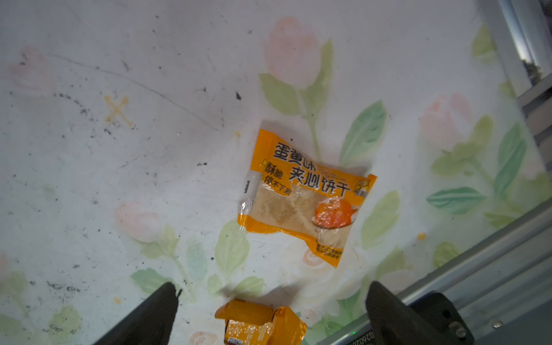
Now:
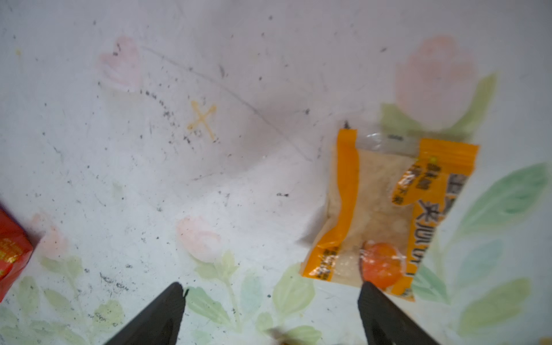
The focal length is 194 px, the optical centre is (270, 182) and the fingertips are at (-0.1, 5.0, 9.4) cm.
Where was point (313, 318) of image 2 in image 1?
[253, 268]
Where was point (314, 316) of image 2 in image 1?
[254, 266]
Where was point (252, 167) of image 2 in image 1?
[171, 145]
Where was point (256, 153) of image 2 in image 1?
[171, 132]
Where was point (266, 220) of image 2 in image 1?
[193, 190]
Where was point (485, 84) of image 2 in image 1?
[326, 49]
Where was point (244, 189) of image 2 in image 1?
[168, 166]
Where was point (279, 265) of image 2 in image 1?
[214, 228]
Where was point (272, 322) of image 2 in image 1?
[220, 282]
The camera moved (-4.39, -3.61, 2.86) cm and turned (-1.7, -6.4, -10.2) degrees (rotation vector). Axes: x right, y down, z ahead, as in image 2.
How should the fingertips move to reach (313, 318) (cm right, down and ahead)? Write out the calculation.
In image 1: (253, 268)
Lens distortion: small
With the camera's turn undone = (253, 268) rotated by (1.7, 6.4, 10.2) degrees = (261, 258)
Parallax in y = 258 - 318 = -60 px
Pixels from centre = 258 - 182 = 76 px
Depth = (focal length * move down - pixels from centre * move ahead) / parallax = (194 * (-3.61) - 76 * 2.86) / (-60) = (-700.34 - 217.36) / (-60) = -917.7 / (-60) = 15.3 cm
Right of the camera: about 3.4 cm
Down from the camera: about 10.0 cm
Offset = (right, down, depth) - fingertips = (3.4, 10.0, 15.3) - (-0.1, 5.0, 9.4) = (3.5, 5.0, 5.9) cm
Between the fingers? no
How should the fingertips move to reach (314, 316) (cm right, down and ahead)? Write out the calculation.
In image 1: (254, 266)
Lens distortion: small
With the camera's turn undone = (254, 266) rotated by (1.7, 6.4, 10.2) degrees = (262, 257)
Parallax in y = 257 - 316 = -59 px
Pixels from centre = 257 - 182 = 75 px
Depth = (focal length * move down - pixels from centre * move ahead) / parallax = (194 * (-3.61) - 75 * 2.86) / (-59) = (-700.34 - 214.5) / (-59) = -914.84 / (-59) = 15.5 cm
Right of the camera: about 3.6 cm
Down from the camera: about 10.0 cm
Offset = (right, down, depth) - fingertips = (3.6, 10.0, 15.5) - (-0.1, 5.0, 9.4) = (3.7, 5.0, 6.1) cm
Between the fingers? no
